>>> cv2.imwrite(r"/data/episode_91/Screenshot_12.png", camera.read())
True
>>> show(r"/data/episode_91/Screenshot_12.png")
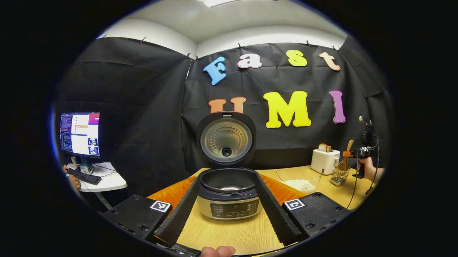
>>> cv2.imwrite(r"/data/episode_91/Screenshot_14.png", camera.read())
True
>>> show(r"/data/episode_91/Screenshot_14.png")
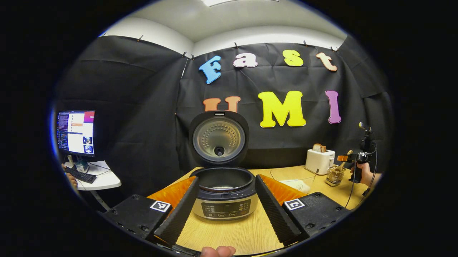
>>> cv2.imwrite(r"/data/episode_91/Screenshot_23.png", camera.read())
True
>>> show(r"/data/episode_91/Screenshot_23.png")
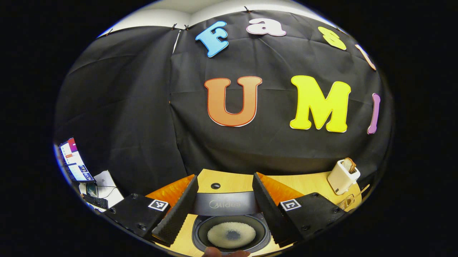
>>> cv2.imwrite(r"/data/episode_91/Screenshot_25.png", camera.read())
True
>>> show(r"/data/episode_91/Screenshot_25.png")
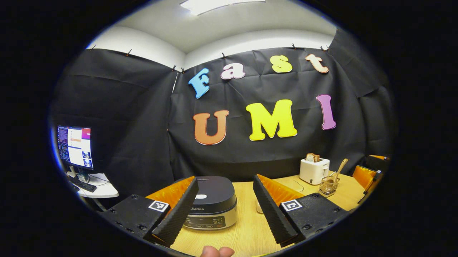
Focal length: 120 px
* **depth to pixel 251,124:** 76.5cm
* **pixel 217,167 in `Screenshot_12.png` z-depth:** 42.3cm
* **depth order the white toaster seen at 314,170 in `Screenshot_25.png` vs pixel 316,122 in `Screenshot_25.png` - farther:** pixel 316,122 in `Screenshot_25.png`
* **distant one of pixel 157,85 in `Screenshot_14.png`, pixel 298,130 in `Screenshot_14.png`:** pixel 157,85 in `Screenshot_14.png`
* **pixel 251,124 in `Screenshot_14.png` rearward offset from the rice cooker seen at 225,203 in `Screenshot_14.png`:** 58.4cm
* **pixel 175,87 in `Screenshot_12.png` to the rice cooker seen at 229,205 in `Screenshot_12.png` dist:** 110.1cm
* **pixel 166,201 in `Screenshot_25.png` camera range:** 7.1cm
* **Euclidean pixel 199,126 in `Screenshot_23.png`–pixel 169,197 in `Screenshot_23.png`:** 60.6cm
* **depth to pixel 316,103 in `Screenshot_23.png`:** 37.9cm
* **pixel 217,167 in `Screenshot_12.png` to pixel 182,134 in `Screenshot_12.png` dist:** 69.0cm
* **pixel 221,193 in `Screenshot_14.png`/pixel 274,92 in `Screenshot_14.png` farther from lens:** pixel 274,92 in `Screenshot_14.png`
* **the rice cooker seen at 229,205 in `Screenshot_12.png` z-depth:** 20.2cm
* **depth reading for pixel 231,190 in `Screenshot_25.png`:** 27.7cm
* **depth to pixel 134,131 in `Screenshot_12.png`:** 63.5cm
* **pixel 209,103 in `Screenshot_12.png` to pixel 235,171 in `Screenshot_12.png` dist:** 73.3cm
